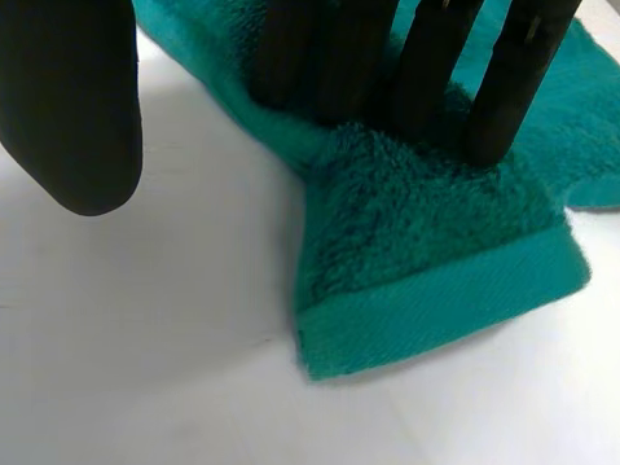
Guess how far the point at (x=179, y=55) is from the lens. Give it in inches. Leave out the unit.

6.0

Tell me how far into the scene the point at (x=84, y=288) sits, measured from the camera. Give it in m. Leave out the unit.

0.110

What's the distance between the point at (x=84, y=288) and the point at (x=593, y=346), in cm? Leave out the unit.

17.9

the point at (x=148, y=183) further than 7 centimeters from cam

Yes

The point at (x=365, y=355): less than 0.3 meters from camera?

Yes

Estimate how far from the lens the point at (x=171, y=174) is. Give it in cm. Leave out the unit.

13.2

